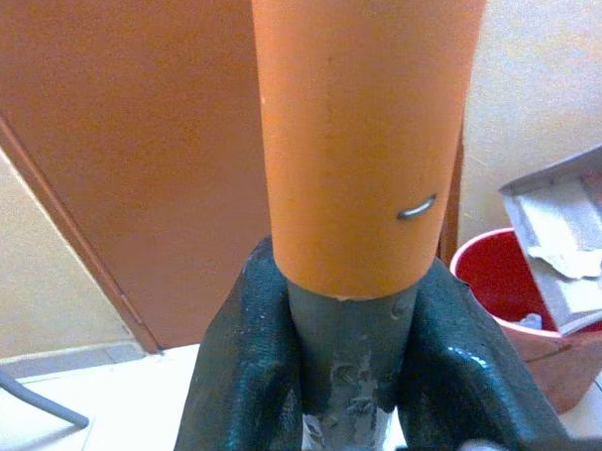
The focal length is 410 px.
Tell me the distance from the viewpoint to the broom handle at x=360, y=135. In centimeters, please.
5 cm
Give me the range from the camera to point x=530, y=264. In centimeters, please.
60 cm
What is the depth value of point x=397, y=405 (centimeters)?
8 cm
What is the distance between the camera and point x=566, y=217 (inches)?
24 in
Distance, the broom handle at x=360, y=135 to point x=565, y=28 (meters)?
0.75 m
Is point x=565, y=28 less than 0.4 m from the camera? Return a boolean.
False
